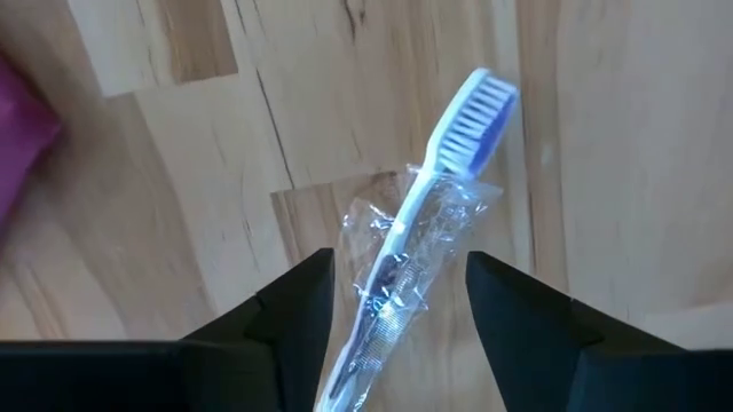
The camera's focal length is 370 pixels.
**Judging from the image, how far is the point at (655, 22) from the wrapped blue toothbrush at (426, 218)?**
97 mm.

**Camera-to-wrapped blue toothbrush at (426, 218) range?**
131 mm.

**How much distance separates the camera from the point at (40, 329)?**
143 mm.

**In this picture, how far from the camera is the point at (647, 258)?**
142 mm.

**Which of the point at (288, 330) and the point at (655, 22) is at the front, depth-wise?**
The point at (288, 330).

